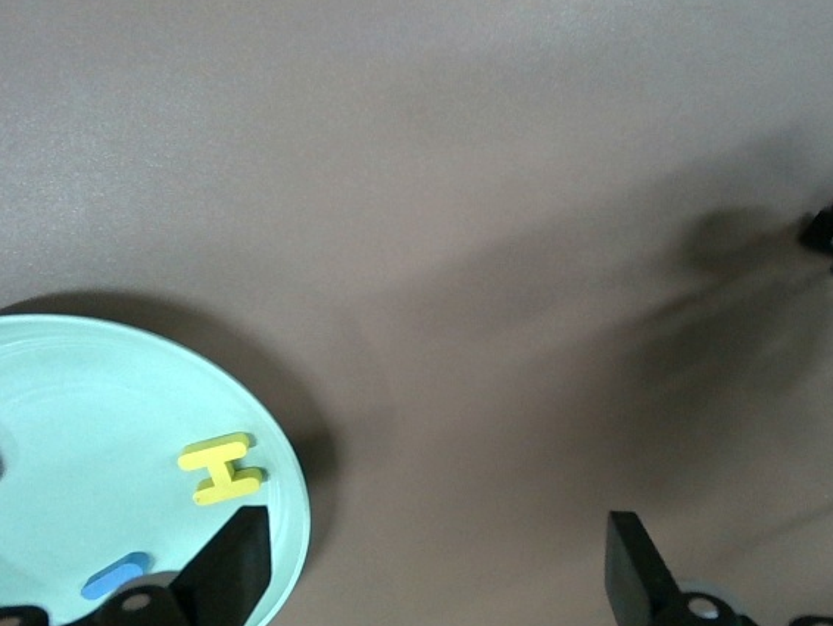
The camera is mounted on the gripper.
(1) What would it take, sideways and vertically, for the arm to point at the pale green plate seen at column 90, row 405, in mm? Just the number. Positive means right and down.
Solution: (-164, -17)
(2) Measured only along the gripper's pointing direction, how far away from the fingertips is the yellow letter seen at column 221, row 469, in mm? Just the number.
Solution: 103
(3) How far forward along the gripper's axis does the pale green plate seen at column 90, row 405 sit relative to the gripper's fingertips, in mm? Just the number.
Solution: 92
(4) Left or right: which way must the jaws travel to line up with the yellow letter seen at column 221, row 469?
Solution: left
